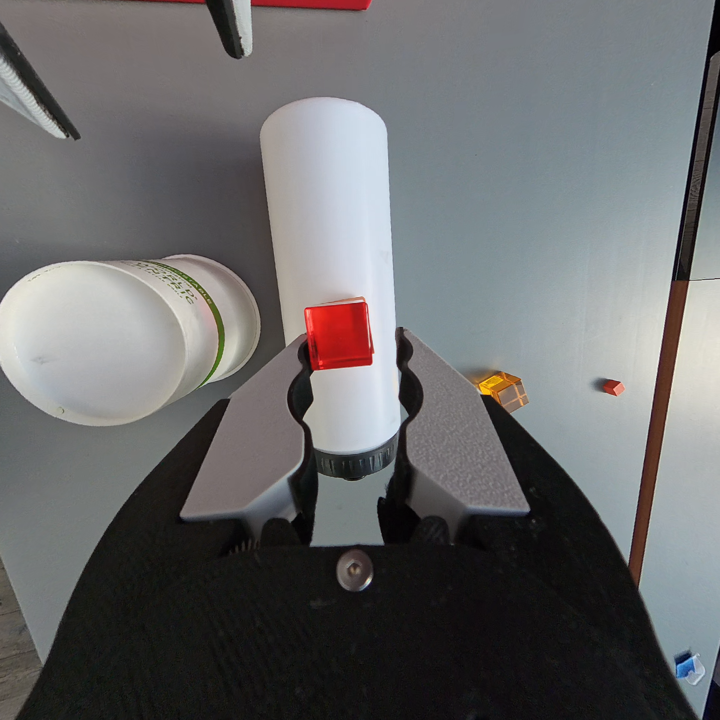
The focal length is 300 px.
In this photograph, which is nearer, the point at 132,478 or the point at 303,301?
the point at 303,301

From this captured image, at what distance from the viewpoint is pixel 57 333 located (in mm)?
111

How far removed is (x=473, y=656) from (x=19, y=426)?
0.986 feet

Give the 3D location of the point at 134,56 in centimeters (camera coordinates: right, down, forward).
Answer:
(-13.4, -18.1, 18.0)

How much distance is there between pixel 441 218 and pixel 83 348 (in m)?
0.231

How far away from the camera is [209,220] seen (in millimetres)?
205

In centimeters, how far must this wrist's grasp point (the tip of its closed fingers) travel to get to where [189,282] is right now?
8.3

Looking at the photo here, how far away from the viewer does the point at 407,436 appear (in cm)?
7.9

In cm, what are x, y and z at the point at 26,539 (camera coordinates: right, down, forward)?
(-24.7, 13.3, 22.3)

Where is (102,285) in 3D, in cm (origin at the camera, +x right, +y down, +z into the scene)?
(-9.3, -2.7, 11.0)

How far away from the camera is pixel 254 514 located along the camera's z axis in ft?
0.208

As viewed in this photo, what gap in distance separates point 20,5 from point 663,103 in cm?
44.2

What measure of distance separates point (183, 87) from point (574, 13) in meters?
0.280

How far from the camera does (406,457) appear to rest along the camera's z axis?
0.074m

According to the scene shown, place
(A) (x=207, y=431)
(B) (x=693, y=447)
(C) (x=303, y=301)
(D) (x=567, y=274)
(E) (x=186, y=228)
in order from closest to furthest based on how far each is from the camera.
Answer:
(A) (x=207, y=431) < (C) (x=303, y=301) < (E) (x=186, y=228) < (D) (x=567, y=274) < (B) (x=693, y=447)

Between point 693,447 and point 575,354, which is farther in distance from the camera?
point 693,447

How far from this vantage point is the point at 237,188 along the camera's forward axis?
0.669ft

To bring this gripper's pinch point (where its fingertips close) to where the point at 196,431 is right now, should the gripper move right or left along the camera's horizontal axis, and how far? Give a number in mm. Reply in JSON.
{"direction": "left", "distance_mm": 43}

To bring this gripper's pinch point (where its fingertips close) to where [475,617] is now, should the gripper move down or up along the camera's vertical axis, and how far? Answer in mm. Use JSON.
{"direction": "down", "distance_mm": 51}

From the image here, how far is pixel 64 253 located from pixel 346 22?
9.26 inches

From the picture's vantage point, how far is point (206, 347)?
137 mm

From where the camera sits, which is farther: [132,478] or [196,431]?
[132,478]

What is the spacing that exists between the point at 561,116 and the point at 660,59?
94 millimetres

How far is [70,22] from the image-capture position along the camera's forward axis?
17.1 centimetres

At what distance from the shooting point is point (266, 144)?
0.153 meters

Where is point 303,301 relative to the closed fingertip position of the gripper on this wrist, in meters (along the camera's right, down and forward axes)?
(-0.029, -0.018, 0.010)

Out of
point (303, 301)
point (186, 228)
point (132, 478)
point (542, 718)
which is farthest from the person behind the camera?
point (132, 478)
